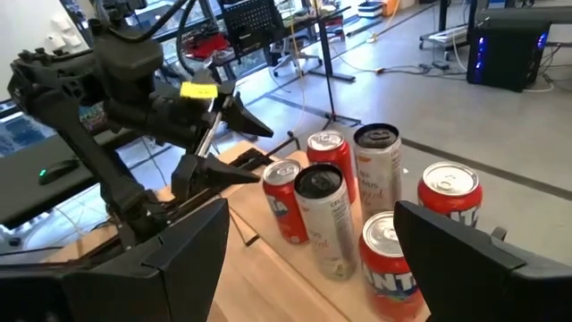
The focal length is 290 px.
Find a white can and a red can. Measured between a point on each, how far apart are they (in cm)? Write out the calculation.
White can: at (320, 188), depth ≈ 30.4 cm
Red can: at (450, 189), depth ≈ 30.4 cm
Difference in the image plane ≈ 13.7 cm
Depth difference = 30.4 - 30.4 = 0.0 cm
Distance = sqrt(difference in the image plane^2 + depth difference^2) = sqrt(13.7^2 + 0.0^2) = 13.7 cm
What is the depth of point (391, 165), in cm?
34.5
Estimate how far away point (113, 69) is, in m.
0.29
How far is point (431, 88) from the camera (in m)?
2.79
